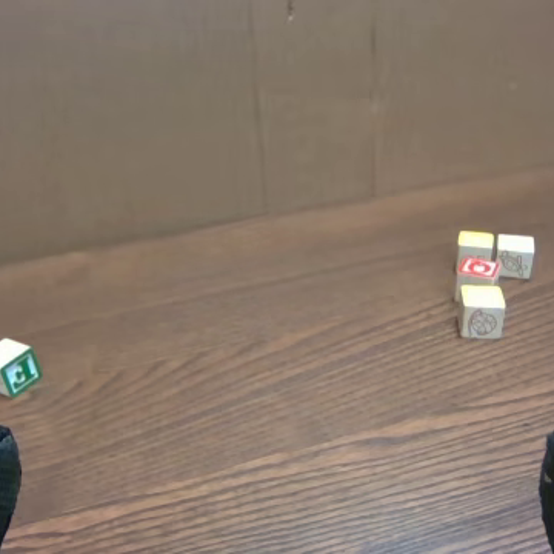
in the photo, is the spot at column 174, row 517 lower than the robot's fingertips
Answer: Yes
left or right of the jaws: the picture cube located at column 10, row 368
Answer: Left
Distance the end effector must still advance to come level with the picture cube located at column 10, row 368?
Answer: 22.4 cm
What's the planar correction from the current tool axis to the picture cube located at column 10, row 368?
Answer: 19.1 cm to the left, 14.6 cm down
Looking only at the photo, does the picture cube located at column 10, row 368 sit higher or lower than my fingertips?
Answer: Higher
